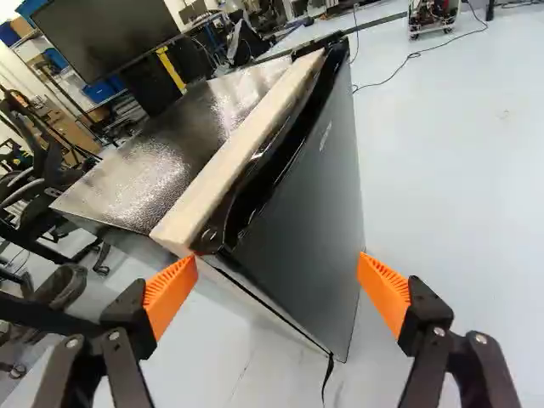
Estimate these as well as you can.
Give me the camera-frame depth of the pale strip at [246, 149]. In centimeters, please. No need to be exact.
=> Close to 21 centimeters.
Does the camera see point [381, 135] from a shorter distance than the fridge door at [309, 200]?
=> No
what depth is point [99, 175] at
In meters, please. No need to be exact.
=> The depth is 0.33 meters.
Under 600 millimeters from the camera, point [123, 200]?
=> Yes
